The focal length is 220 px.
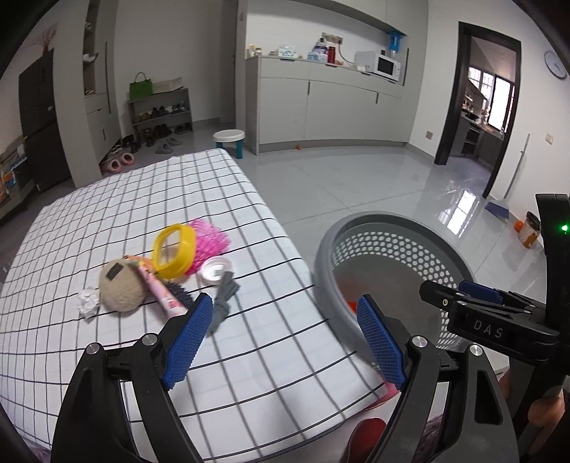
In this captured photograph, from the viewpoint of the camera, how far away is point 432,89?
5.586 feet

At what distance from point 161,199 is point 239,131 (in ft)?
4.717

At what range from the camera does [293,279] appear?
10.33 inches

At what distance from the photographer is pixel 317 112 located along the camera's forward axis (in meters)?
1.651

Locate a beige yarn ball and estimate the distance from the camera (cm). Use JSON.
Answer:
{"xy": [120, 286], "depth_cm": 19.3}

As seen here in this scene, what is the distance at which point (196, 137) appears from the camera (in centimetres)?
215.5

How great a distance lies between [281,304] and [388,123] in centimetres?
255.1

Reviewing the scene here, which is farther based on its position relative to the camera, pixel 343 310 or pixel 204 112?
pixel 204 112

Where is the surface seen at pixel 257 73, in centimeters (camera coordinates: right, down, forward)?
(-20.0, -120.0, 124.5)

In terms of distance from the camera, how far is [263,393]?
161 mm

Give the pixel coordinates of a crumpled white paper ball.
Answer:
(87, 302)

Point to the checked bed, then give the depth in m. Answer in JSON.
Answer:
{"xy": [106, 228], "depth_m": 0.314}

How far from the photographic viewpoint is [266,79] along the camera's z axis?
1296 millimetres

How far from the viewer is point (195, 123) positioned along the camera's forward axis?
251.1 centimetres

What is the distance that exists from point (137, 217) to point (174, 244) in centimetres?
13.1

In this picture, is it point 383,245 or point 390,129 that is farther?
point 390,129

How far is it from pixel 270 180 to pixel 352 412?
135.4cm

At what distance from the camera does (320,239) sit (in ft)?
3.243

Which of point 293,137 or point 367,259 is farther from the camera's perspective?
point 293,137

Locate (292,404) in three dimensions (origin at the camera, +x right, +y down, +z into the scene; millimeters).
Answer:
(6, 147, 152)
